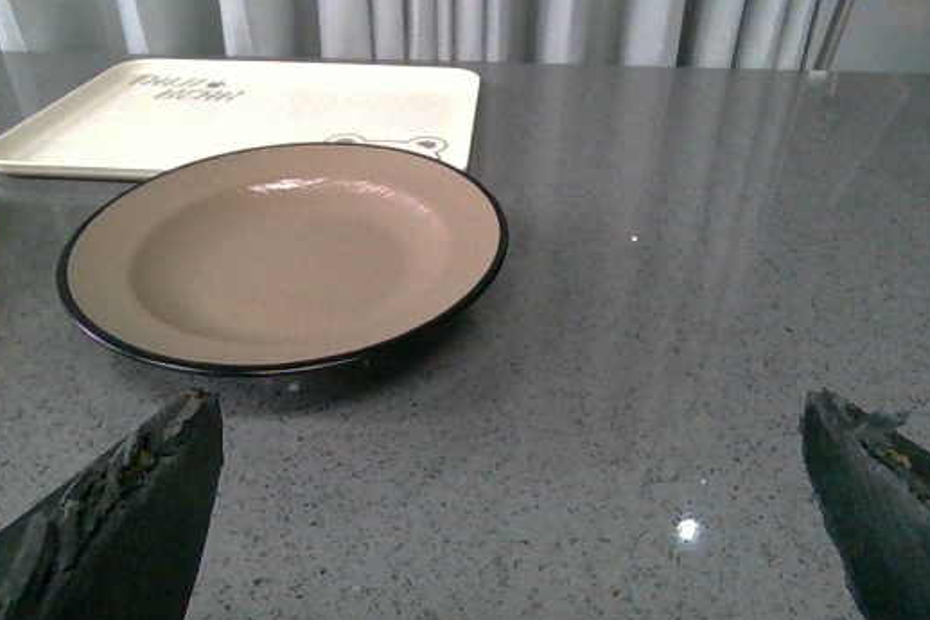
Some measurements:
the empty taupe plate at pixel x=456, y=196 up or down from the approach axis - down
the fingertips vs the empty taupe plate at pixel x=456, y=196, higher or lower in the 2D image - lower
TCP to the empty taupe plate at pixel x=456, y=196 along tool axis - 0.300 m
